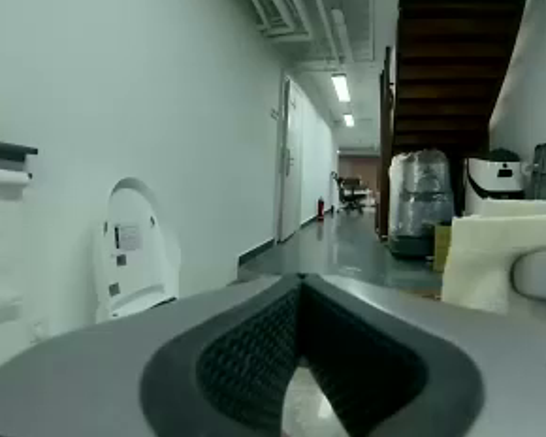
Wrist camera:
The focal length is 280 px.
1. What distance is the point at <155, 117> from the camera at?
Approximately 132.9 cm
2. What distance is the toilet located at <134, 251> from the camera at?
Approximately 109.7 cm
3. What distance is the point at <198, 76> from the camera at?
Approximately 160.6 cm
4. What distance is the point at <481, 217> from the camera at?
Approximately 15.1 cm
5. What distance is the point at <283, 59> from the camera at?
Approximately 305.6 cm
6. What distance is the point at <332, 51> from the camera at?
Approximately 283.9 cm
